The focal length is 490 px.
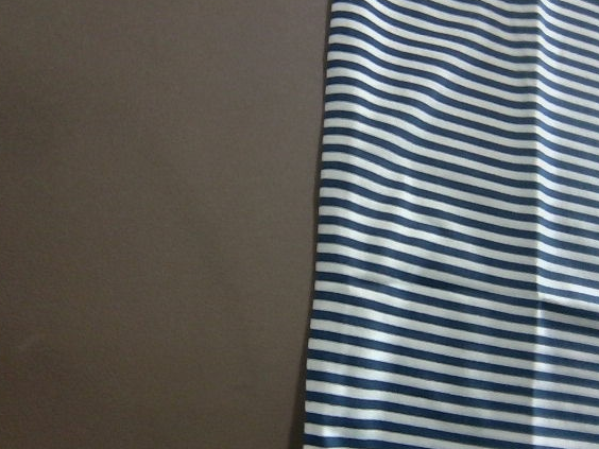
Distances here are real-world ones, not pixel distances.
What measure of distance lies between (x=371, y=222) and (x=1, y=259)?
0.383 feet

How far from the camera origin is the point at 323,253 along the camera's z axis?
0.548 feet

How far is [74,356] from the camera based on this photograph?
148 mm

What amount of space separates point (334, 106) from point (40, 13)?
10.1 centimetres

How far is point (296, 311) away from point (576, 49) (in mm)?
161

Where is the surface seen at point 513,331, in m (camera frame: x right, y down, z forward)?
(0.077, 0.039, 0.177)

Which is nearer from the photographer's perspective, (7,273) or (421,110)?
(7,273)

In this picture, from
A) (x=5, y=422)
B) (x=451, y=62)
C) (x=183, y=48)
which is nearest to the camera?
(x=5, y=422)

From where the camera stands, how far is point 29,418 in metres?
0.14

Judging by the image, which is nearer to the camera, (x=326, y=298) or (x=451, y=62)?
(x=326, y=298)

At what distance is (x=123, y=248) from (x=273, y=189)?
0.170 ft

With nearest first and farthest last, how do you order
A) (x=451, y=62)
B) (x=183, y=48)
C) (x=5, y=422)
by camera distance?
(x=5, y=422)
(x=183, y=48)
(x=451, y=62)

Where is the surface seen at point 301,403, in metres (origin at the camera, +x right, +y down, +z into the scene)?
(0.001, 0.058, 0.159)

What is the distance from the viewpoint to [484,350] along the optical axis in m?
0.17

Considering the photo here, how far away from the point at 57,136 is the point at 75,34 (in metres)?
0.04

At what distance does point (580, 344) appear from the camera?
0.18 metres

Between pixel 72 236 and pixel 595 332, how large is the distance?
0.19m

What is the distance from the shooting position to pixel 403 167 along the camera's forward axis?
0.18 m

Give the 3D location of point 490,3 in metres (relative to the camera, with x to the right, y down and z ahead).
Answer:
(0.077, -0.090, 0.200)

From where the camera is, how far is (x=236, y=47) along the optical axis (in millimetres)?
174

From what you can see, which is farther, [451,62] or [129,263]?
[451,62]

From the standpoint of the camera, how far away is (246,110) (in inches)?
6.72

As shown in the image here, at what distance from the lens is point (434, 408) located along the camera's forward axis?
0.17 meters
